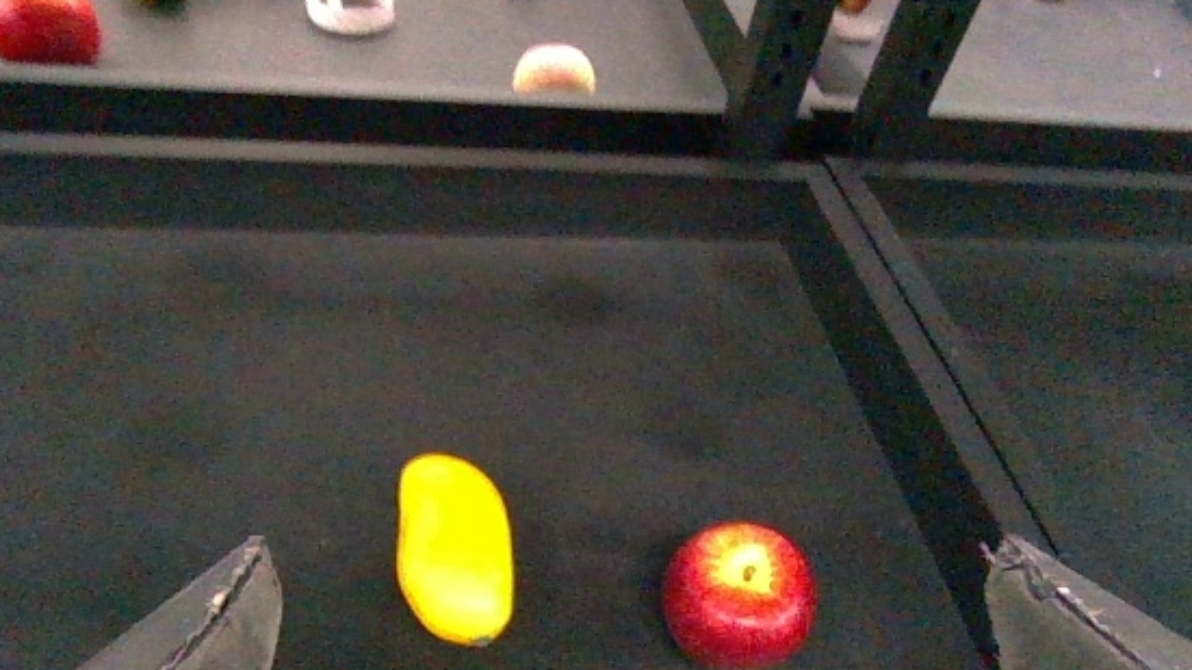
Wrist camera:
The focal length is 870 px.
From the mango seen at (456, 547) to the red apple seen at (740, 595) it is 150 mm.
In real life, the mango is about 108 mm long.
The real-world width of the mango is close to 64 mm.
